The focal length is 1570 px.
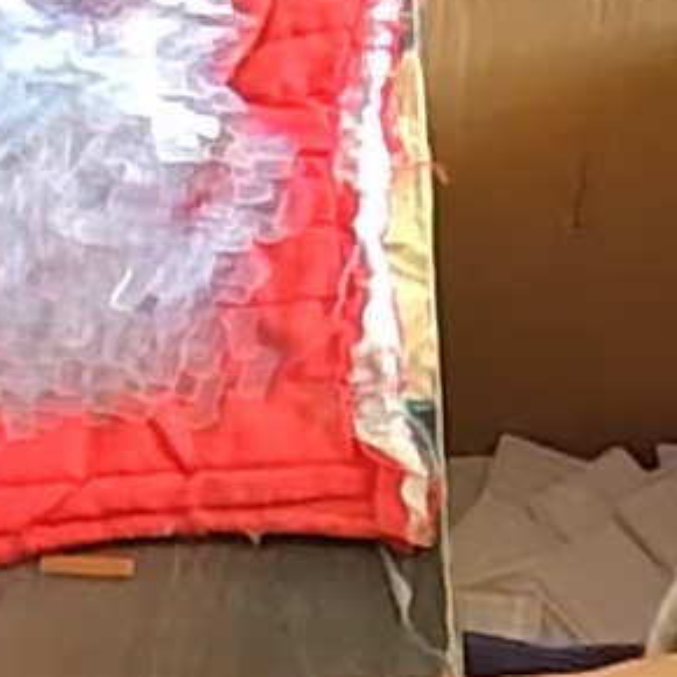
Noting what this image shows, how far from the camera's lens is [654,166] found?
100.6cm

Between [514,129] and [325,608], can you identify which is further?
[514,129]

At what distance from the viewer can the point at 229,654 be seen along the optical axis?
370mm

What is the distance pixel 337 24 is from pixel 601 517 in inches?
27.87

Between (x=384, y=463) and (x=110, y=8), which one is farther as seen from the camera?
(x=110, y=8)

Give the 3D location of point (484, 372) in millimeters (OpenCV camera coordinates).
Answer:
(104, 24, 1130)

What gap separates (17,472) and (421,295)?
0.398 ft

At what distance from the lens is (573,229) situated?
104.9 centimetres

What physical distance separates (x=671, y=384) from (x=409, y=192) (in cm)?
71.3

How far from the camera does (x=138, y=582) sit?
0.377 metres

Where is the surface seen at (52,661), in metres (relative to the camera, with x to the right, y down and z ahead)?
(-0.066, 0.074, 0.367)

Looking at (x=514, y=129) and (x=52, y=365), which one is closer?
(x=52, y=365)

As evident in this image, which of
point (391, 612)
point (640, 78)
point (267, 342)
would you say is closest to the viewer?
point (391, 612)

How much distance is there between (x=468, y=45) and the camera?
92.5 centimetres

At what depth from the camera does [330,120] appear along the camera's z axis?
472 millimetres

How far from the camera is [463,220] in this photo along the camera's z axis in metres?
1.037

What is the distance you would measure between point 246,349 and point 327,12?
0.139 meters

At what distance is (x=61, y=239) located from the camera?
433 mm

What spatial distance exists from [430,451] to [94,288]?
10.1cm

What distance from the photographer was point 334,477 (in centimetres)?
38.8

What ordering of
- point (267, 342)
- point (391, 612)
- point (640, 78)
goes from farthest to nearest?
point (640, 78)
point (267, 342)
point (391, 612)

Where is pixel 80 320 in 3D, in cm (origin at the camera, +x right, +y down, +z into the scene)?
(-6.8, -0.5, 41.7)

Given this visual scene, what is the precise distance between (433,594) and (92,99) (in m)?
0.185
